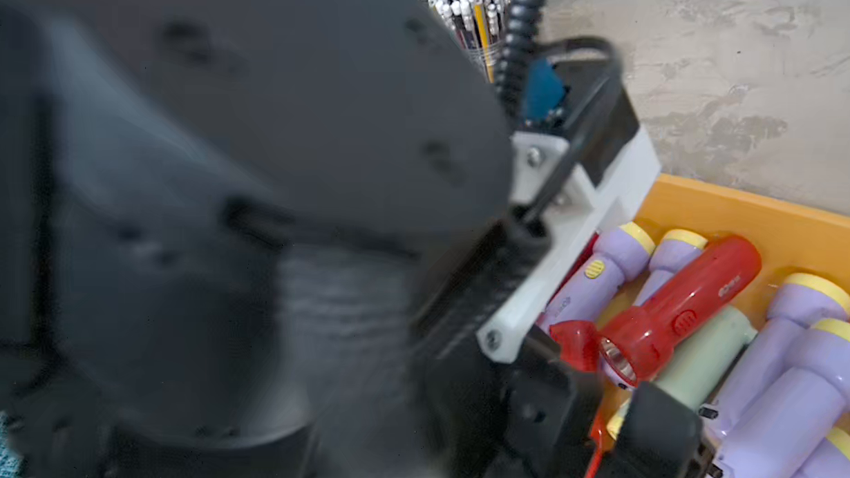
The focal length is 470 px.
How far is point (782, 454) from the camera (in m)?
0.287
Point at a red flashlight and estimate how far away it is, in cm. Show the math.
Position in the image: (643, 333)
Opposite edges: (613, 367), (744, 238)
Span in pixels = sqrt((744 - 613)^2 + (367 - 238)^2) = 184 px
Actual span ≈ 12.5 cm
Distance = focal length * actual span / span in pixels = 470 * 12.5 / 184 = 31.9 cm
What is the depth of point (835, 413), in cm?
28.5
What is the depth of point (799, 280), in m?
0.321
